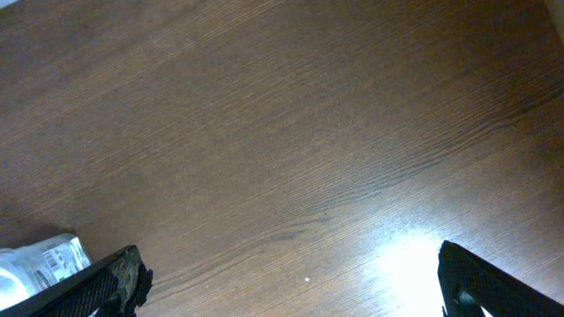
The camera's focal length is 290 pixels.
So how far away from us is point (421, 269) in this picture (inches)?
I'd say 14.9 in.
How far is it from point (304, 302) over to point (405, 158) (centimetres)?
About 23.3 cm, straight-line.
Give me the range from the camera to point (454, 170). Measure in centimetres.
It's about 37.3 cm away.
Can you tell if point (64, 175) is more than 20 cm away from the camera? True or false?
true
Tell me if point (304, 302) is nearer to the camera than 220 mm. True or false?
false
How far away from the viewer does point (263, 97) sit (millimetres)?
Estimated at 365 mm.
